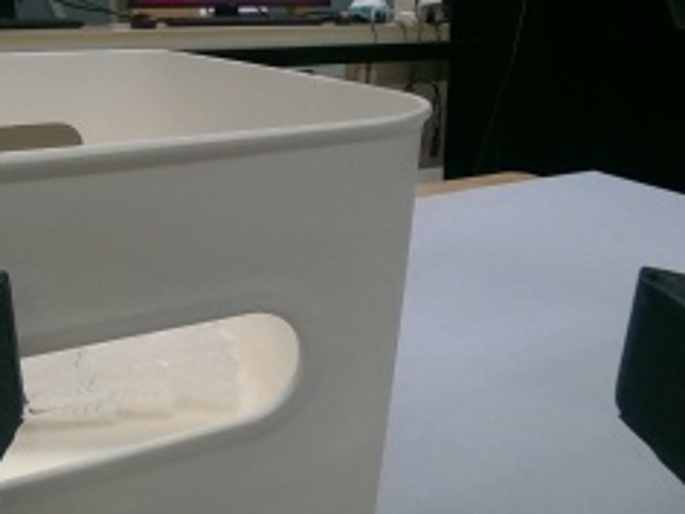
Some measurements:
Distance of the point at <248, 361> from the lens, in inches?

11 inches

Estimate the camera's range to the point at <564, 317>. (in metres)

0.39 metres

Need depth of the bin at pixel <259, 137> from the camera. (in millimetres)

117 millimetres

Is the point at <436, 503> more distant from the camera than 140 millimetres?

yep

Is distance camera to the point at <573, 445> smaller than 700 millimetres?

yep

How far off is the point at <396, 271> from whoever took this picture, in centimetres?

16 centimetres

